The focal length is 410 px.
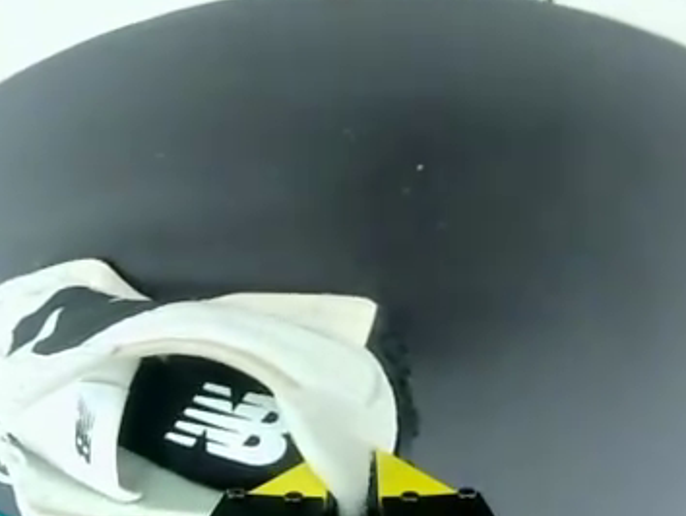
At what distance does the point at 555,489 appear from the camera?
17.2 cm

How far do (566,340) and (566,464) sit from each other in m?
0.069

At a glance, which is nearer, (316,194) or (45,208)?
(316,194)

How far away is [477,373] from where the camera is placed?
0.180 metres

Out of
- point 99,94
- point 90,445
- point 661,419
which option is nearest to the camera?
point 90,445

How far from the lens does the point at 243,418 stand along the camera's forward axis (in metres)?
0.144

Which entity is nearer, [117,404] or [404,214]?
[117,404]

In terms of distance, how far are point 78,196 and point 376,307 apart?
7.44 inches

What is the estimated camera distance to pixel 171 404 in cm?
14.8

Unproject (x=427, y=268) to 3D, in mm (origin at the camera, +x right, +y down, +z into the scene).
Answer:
(38, 5, 184)

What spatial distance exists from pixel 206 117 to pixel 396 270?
0.127m

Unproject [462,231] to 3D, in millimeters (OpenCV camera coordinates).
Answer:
(54, -13, 182)

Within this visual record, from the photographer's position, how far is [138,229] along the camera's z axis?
204 millimetres

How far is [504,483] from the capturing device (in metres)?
0.176

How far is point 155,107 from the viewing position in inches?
8.06

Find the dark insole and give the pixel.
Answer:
[208, 421]

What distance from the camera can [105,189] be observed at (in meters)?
0.208

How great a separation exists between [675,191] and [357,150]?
0.174 m
